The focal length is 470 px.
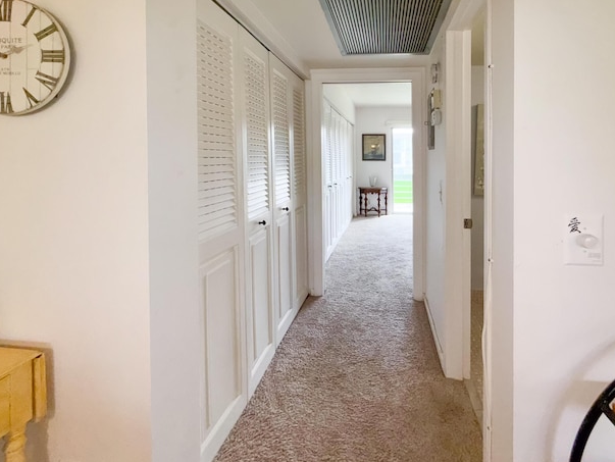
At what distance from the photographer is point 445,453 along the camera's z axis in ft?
6.32

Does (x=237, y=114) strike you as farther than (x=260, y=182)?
No

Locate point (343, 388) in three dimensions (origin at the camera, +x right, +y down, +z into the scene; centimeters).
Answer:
(19, 85, 253)

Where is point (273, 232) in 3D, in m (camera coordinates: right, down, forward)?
(-0.21, 0.01, 2.95)

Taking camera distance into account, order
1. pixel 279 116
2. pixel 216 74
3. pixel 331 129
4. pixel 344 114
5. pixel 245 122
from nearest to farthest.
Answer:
pixel 216 74, pixel 245 122, pixel 279 116, pixel 331 129, pixel 344 114

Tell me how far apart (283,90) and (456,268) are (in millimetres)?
1670

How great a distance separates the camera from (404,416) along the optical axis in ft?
7.28

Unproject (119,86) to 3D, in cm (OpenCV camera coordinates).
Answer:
(-48, -37, 119)

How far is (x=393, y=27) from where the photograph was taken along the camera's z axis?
8.77ft

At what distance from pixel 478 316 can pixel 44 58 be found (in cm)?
343

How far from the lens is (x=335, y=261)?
5.80 metres

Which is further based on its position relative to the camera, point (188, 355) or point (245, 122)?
point (245, 122)

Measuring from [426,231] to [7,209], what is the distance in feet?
10.2

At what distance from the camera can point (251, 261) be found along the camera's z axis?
2.44m

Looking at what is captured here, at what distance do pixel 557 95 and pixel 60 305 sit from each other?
1399 millimetres

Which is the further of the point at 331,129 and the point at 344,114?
the point at 344,114

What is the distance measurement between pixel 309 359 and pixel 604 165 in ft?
7.04

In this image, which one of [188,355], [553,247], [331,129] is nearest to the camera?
[553,247]

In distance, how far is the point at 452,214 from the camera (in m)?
2.51

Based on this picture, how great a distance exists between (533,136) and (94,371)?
130 centimetres

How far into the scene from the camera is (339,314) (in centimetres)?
376

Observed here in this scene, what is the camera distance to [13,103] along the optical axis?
1222 mm

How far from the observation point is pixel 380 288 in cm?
455
